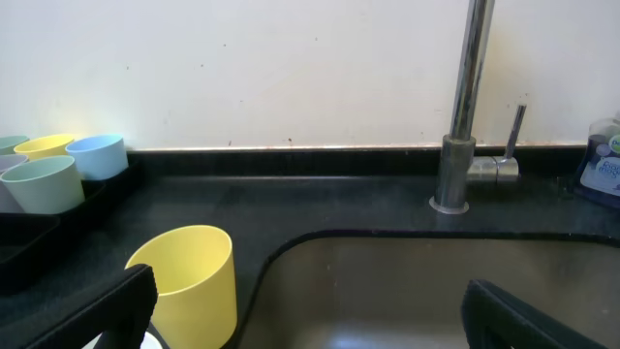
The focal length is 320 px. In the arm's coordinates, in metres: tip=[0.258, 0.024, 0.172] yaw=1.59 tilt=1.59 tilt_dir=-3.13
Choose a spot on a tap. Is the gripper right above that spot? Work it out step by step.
Tap: at (465, 115)
Spot straight below the gripper: below the picture
Error right in the picture ≈ 0.169 m
Error up in the picture ≈ 0.282 m
Picture right, in the arm's axes = (cos(yaw), sin(yaw)) = (cos(1.59), sin(1.59)) = (-0.019, 1.000)
Picture up, in the arm's axes = (-sin(yaw), cos(yaw)) = (-1.000, -0.019)
Move = error right × picture right + error up × picture up = 0.169 × (-0.019, 1.000) + 0.282 × (-1.000, -0.019) = (-0.285, 0.164) m
Target = tip + move = (0.258, 0.024) + (-0.285, 0.164) = (-0.027, 0.188) m
Distance to move = √((-0.285)² + 0.164²) = 0.329 m
Lined up (within 0.02 m)? 0.329 ≥ 0.02, so no
